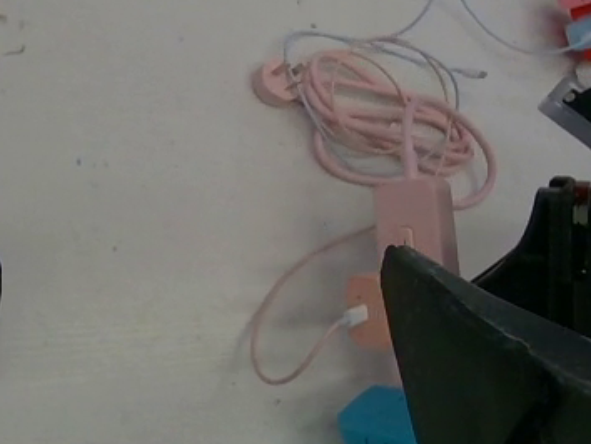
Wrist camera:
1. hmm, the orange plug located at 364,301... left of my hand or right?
Right.
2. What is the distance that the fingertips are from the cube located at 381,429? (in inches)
11 inches.
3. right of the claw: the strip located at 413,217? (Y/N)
Y.
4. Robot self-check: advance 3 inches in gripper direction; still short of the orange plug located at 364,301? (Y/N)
Y.
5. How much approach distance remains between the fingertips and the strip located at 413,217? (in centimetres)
16 centimetres.
